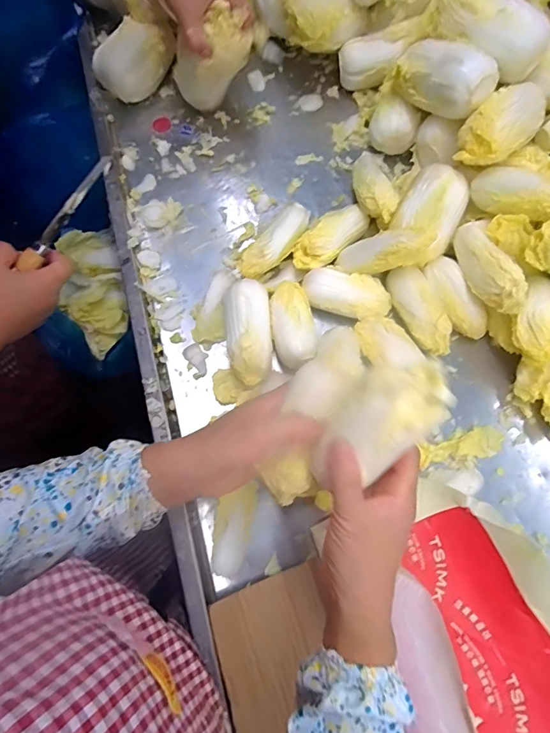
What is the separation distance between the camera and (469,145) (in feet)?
1.669

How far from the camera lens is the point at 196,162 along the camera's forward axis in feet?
2.071

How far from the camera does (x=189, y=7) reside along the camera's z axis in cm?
52.7

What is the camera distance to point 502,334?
0.508 metres

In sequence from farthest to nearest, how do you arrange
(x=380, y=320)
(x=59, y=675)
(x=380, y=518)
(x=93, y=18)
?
(x=93, y=18) > (x=380, y=320) > (x=380, y=518) > (x=59, y=675)

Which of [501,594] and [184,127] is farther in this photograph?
[184,127]

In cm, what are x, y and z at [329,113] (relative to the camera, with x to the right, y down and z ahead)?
(8.5, -39.5, 66.2)

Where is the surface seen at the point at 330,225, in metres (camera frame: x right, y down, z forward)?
(0.071, -0.178, 0.537)

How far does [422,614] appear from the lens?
39.9cm

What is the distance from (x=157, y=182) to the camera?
62.0cm

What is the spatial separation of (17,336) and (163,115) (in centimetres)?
44.4

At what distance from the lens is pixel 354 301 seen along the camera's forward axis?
51.4 centimetres

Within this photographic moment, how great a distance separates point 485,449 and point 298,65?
661 millimetres

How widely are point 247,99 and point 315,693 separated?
29.48 inches

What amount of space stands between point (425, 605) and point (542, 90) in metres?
0.616

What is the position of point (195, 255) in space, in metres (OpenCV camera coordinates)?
(-0.109, -0.152, 0.582)

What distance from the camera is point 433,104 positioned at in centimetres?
52.9

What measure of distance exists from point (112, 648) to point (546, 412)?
48.5 cm

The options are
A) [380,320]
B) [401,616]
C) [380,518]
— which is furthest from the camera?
[380,320]

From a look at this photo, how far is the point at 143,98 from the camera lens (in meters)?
0.664

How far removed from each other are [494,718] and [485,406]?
1.027 feet

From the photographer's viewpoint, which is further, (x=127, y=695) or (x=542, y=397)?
(x=542, y=397)

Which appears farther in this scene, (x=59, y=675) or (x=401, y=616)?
(x=401, y=616)
